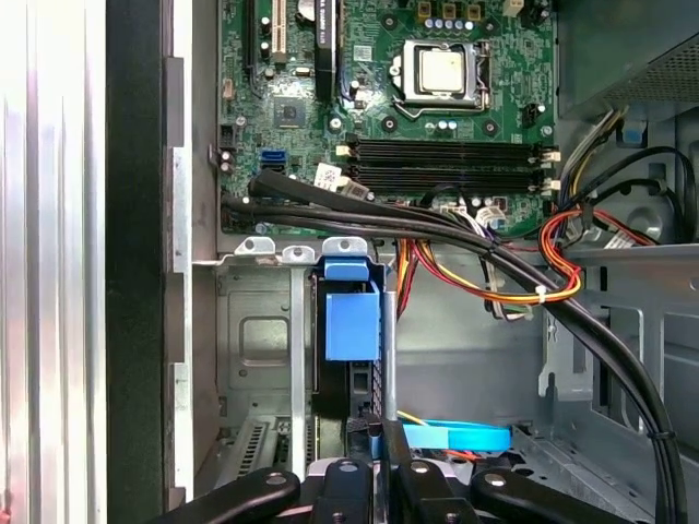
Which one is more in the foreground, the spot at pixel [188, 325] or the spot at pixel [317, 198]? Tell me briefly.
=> the spot at pixel [188, 325]
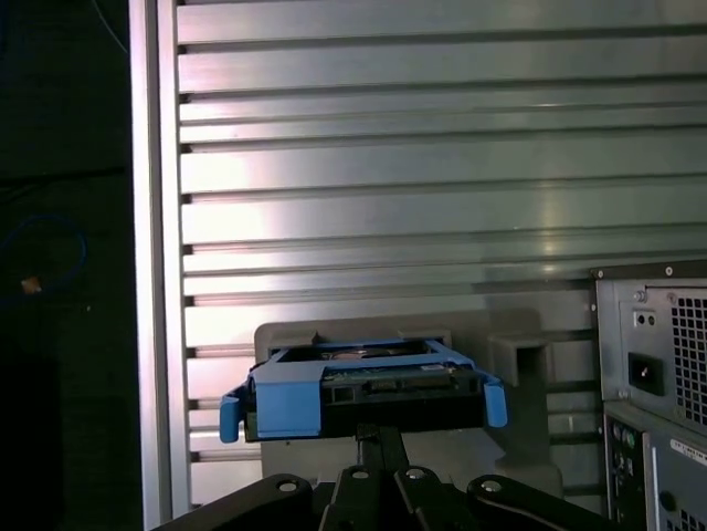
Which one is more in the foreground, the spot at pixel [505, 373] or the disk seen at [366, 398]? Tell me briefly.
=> the disk seen at [366, 398]
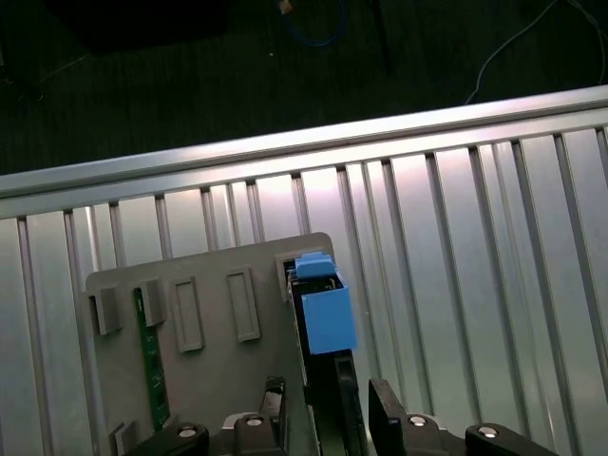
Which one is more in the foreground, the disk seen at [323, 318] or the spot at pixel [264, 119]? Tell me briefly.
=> the disk seen at [323, 318]
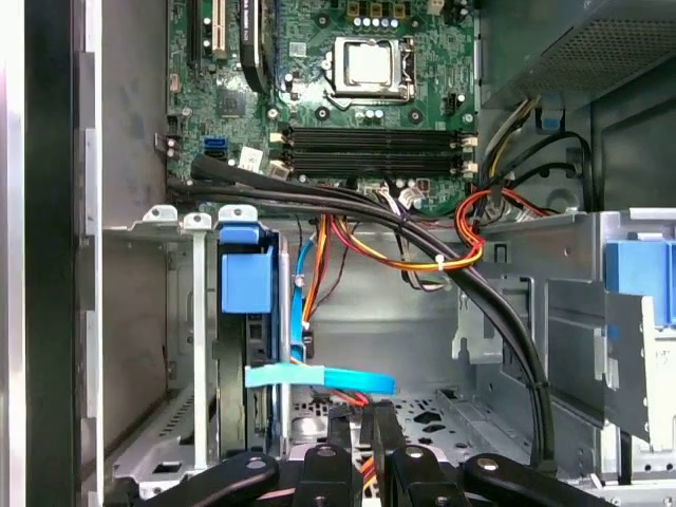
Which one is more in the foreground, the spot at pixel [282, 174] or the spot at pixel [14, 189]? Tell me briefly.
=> the spot at pixel [282, 174]
